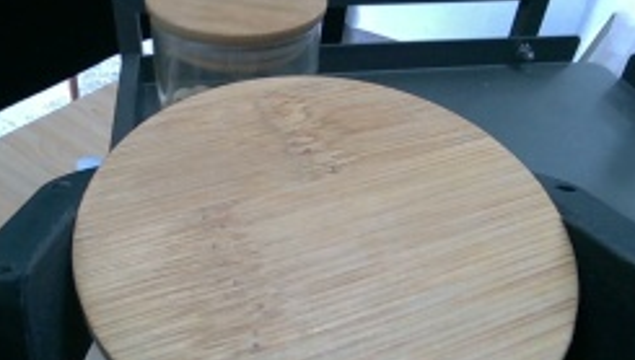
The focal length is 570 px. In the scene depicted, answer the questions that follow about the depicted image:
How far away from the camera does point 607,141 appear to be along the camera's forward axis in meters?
0.271

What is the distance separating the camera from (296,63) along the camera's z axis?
0.574 ft

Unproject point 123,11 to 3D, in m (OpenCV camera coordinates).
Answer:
(-0.093, -0.081, 0.260)

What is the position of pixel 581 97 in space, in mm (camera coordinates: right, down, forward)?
(132, -42, 300)

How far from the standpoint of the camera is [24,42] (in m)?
1.091

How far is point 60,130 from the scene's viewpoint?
43.4 centimetres

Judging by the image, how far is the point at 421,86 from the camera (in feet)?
0.985

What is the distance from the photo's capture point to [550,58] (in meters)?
0.320

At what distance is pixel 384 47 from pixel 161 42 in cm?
15.5

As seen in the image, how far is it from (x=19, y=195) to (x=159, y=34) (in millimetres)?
259

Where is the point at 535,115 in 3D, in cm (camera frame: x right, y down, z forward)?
(10.4, -3.1, 28.4)

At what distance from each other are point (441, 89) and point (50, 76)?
1113 mm

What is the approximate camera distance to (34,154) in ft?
1.336

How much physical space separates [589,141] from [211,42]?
0.189m

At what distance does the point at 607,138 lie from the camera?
27.2 centimetres

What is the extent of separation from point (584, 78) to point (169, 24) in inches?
9.34

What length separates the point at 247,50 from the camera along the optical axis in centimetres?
16.3
